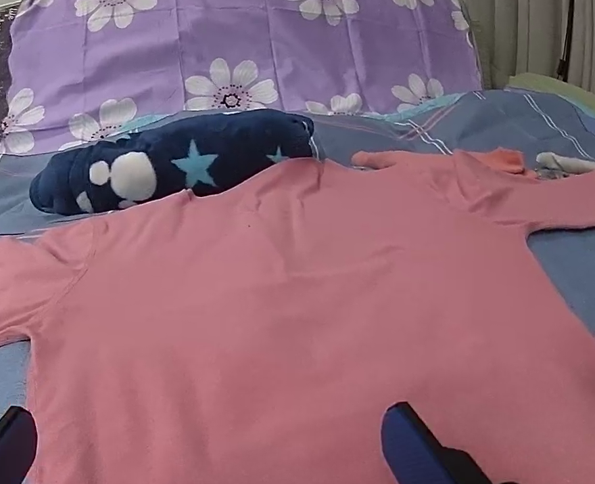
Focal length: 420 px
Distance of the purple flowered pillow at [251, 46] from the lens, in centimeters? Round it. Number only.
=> 104
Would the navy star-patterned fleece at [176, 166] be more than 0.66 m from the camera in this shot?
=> No
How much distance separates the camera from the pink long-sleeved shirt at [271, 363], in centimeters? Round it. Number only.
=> 22
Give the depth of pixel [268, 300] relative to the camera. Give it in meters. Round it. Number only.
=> 0.27
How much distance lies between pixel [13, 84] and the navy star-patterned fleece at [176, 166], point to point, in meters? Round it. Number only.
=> 0.81
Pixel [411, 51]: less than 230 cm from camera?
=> Yes
